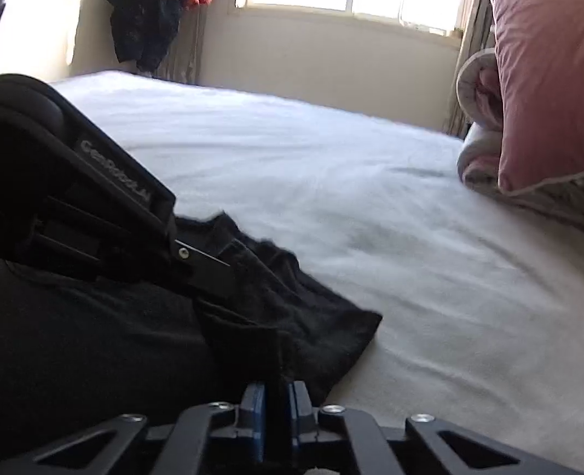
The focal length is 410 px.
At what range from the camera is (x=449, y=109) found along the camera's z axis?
76.06 inches

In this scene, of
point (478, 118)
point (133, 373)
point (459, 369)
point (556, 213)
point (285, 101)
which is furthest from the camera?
point (285, 101)

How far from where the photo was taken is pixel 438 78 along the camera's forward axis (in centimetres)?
204.5

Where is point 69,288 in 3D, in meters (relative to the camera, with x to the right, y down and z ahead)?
(-0.137, 0.028, 0.224)

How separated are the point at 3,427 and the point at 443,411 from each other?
0.208 m

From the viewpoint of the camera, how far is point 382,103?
220.7 centimetres

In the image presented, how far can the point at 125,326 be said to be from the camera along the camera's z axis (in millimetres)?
203

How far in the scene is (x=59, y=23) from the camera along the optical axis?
6.026ft

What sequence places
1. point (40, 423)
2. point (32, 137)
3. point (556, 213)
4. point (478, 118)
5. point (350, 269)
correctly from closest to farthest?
point (32, 137) → point (40, 423) → point (350, 269) → point (556, 213) → point (478, 118)

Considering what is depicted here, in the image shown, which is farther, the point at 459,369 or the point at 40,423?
the point at 459,369

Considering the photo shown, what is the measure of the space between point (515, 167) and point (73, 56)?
7.912ft

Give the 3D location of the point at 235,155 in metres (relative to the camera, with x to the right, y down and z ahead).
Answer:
(-0.078, -0.116, 0.563)

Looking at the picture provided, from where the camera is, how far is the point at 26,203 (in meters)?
0.121

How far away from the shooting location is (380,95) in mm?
2196

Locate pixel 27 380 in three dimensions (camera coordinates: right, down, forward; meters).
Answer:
(-0.126, 0.064, 0.155)

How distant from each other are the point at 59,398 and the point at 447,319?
0.234m

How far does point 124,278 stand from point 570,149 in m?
0.509

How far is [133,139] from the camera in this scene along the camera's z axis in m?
0.594

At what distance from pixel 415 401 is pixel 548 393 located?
93mm

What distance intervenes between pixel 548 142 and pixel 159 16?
2.229 m

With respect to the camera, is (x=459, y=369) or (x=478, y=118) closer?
(x=459, y=369)

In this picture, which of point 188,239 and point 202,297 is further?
point 188,239

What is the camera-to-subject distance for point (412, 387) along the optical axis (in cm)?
19.4
